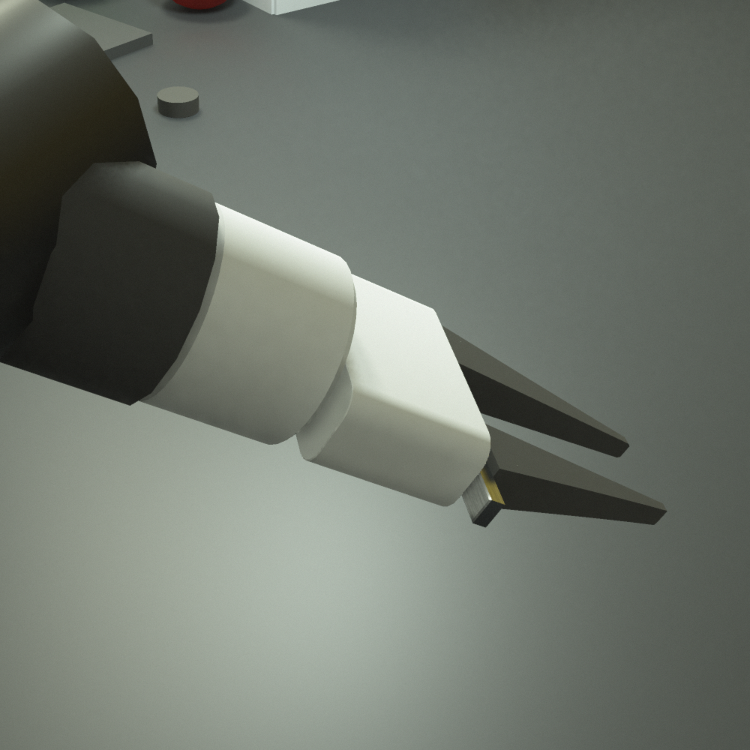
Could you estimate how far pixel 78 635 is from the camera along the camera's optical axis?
505 mm

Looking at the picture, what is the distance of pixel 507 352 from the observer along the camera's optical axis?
0.68 metres

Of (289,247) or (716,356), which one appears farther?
(716,356)

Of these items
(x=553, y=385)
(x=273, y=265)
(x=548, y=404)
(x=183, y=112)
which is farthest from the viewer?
(x=183, y=112)

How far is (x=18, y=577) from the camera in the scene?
530mm

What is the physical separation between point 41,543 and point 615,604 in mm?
252

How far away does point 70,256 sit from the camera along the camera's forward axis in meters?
0.31

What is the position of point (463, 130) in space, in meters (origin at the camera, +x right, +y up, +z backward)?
(0.066, 0.181, -0.917)

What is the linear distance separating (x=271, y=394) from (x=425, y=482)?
2.19 inches

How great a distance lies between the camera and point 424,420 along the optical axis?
1.182 feet

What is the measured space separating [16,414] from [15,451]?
1.19 inches

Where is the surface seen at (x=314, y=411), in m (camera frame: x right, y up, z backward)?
(-0.017, -0.011, -0.357)

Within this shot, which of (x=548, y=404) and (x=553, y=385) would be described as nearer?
(x=548, y=404)

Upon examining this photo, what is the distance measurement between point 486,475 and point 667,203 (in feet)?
1.67

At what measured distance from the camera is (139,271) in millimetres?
322

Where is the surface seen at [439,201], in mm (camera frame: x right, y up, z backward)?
(43, 116, -825)

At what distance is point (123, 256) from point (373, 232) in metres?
0.47

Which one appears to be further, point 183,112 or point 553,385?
point 183,112

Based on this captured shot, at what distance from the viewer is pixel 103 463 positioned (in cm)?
59.3

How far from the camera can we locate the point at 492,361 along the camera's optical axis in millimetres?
441

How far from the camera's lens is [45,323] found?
318mm

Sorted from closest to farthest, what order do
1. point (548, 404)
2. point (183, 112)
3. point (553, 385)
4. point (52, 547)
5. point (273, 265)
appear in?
point (273, 265) < point (548, 404) < point (52, 547) < point (553, 385) < point (183, 112)

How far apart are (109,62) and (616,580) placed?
32.4 cm
